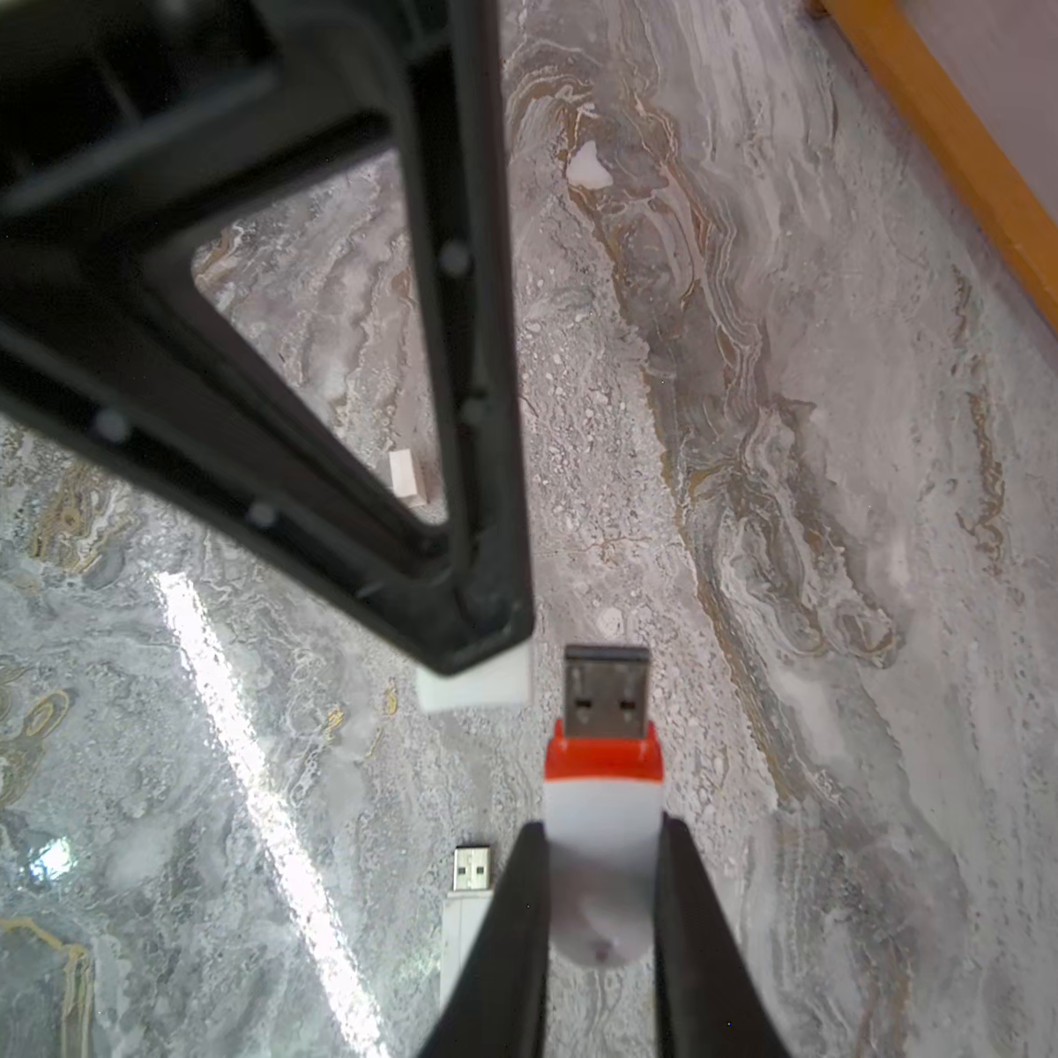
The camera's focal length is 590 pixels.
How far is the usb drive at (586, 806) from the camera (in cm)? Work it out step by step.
Physical size ≈ 1.7 cm
Endpoints: (543, 805), (662, 808)
Size in pixels = √((662 − 543)² + (808 − 805)²) = 119 px
Depth = focal length × physical size ÷ size in pixels = 590 × 1.7 ÷ 119 = 8.4 cm
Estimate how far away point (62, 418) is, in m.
0.054
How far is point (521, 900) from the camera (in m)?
0.072
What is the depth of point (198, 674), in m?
0.208
